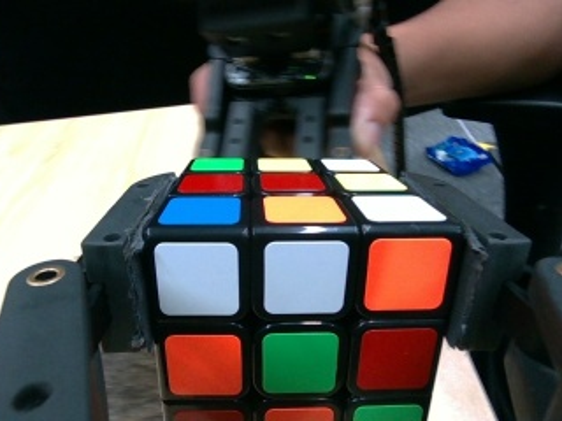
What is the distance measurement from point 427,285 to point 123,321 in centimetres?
5.8

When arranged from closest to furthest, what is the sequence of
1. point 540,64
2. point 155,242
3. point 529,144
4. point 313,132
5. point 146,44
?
point 155,242 → point 313,132 → point 540,64 → point 529,144 → point 146,44

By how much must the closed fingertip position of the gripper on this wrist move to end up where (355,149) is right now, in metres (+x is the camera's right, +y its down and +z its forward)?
(0.027, -0.032, 0.051)

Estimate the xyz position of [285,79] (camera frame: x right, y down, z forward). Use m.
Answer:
(0.002, -0.059, 0.171)

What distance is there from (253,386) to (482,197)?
137.7cm

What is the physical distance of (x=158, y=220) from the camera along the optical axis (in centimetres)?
7.1

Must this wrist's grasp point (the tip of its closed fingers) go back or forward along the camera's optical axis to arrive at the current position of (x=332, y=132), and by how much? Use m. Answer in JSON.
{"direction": "forward", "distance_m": 0.048}

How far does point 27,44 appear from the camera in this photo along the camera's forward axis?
64.8 centimetres

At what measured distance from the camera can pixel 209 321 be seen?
7.3 centimetres

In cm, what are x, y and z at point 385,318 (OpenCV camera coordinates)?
(2.0, 2.1, 7.5)

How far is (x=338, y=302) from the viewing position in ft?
0.238

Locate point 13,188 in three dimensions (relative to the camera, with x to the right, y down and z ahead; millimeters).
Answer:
(-274, -22, 372)

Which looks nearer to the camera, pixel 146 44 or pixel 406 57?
pixel 406 57

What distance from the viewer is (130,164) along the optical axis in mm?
390

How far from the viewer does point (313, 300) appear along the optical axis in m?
0.072

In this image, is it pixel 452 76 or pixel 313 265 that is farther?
pixel 452 76

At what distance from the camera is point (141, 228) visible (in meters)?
0.072

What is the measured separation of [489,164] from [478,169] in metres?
0.061

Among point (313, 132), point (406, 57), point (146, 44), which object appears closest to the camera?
point (313, 132)

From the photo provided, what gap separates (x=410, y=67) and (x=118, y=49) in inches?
21.09

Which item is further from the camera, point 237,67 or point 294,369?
point 237,67

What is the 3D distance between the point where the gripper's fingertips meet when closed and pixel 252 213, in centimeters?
4.2

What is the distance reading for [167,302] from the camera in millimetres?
72

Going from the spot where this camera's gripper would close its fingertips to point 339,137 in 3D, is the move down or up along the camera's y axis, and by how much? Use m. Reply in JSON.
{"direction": "up", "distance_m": 0.037}

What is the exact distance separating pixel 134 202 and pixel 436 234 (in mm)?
61

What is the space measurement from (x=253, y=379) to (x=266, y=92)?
0.437ft

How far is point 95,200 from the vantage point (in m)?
0.348
